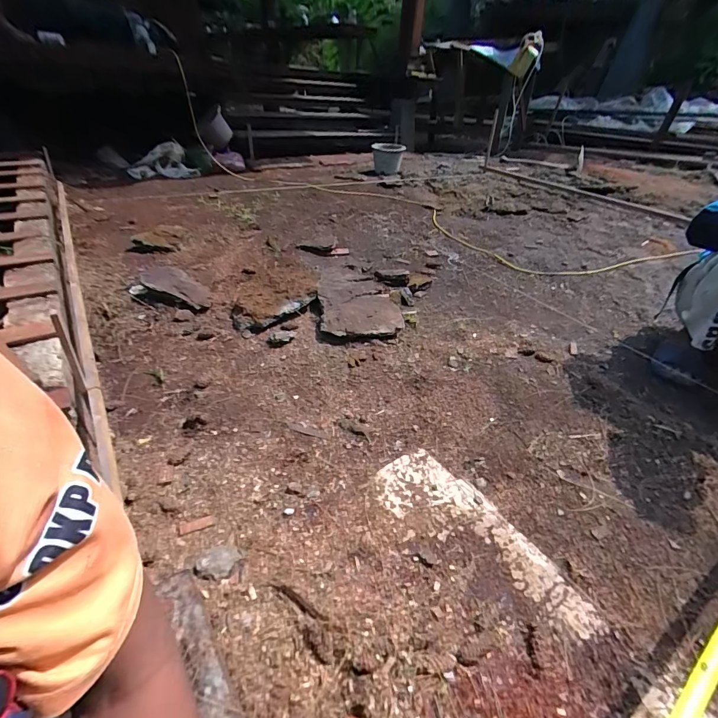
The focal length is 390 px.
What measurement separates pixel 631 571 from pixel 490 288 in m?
1.103

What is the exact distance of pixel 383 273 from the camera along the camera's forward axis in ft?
5.418

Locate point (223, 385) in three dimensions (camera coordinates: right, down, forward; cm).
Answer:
(-37.9, 7.5, 109.4)

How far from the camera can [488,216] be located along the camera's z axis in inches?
90.32

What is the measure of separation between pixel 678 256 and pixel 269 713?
233.2 cm

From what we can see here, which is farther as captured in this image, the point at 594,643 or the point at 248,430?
the point at 248,430

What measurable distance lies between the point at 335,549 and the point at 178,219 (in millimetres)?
2071

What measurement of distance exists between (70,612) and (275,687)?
19.11 inches

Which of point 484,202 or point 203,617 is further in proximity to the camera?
point 484,202

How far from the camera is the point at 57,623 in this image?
0.203 metres

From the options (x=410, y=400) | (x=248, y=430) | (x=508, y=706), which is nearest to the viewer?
(x=508, y=706)

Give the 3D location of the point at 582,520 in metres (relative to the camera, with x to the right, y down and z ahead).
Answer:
(0.462, 0.334, 0.804)

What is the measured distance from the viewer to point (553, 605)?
2.225 feet

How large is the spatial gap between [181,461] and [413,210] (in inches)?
78.08

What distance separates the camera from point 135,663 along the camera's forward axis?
27.0 centimetres

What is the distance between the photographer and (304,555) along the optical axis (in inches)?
28.86

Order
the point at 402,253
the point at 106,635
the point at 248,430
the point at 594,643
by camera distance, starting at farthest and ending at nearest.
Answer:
1. the point at 402,253
2. the point at 248,430
3. the point at 594,643
4. the point at 106,635

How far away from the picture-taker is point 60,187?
2069mm

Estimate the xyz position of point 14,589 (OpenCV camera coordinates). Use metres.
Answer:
(-0.164, 0.110, 0.186)

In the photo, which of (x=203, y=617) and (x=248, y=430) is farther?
(x=248, y=430)

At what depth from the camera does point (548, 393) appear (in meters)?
1.120

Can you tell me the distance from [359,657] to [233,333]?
3.234 ft

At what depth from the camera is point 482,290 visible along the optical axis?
5.224 feet
